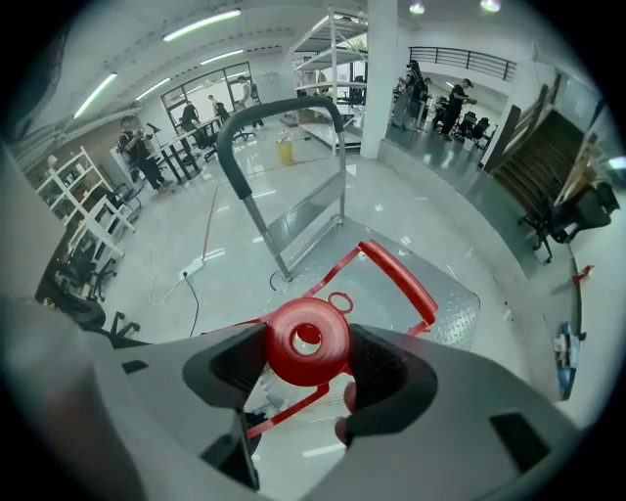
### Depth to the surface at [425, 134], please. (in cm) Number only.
215

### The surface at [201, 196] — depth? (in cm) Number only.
161

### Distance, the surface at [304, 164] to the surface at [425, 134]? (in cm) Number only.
286

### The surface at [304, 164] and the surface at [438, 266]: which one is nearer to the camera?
surface at [438, 266]

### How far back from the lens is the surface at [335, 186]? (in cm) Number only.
63

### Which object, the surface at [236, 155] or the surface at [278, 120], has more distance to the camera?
surface at [278, 120]

